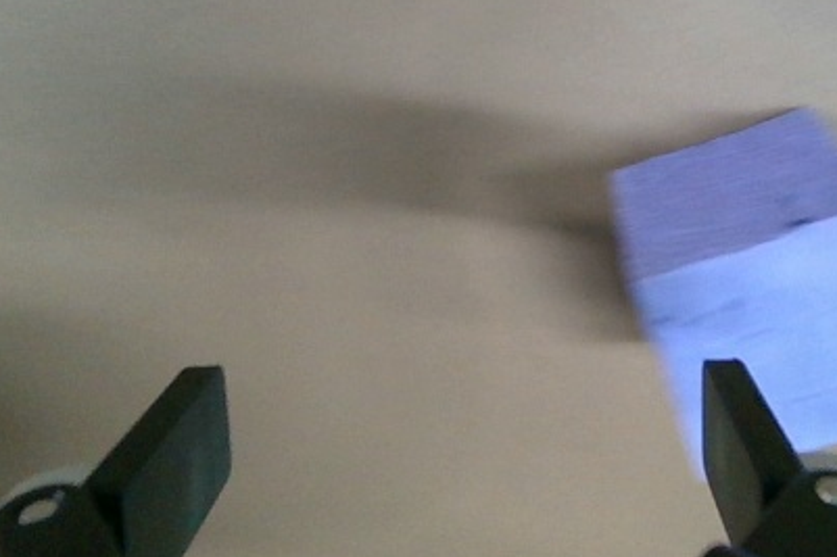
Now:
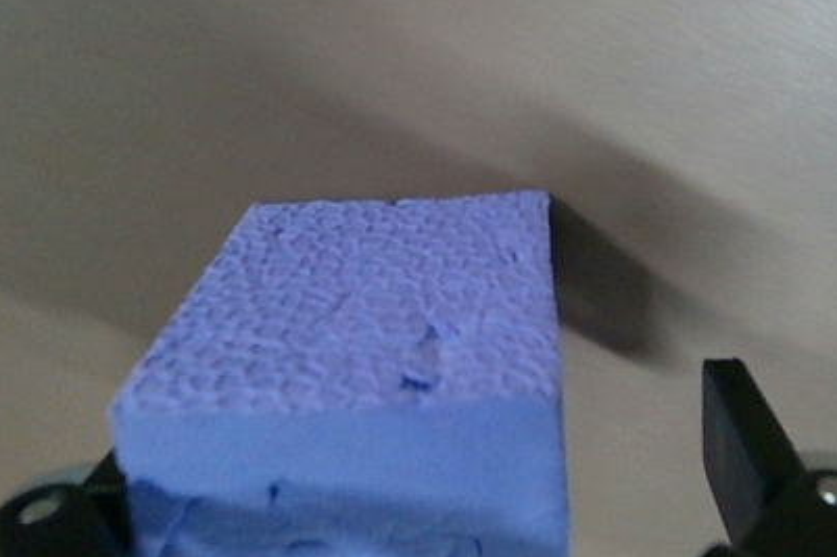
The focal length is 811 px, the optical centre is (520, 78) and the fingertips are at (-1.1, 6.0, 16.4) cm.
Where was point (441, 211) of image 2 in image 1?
[741, 138]
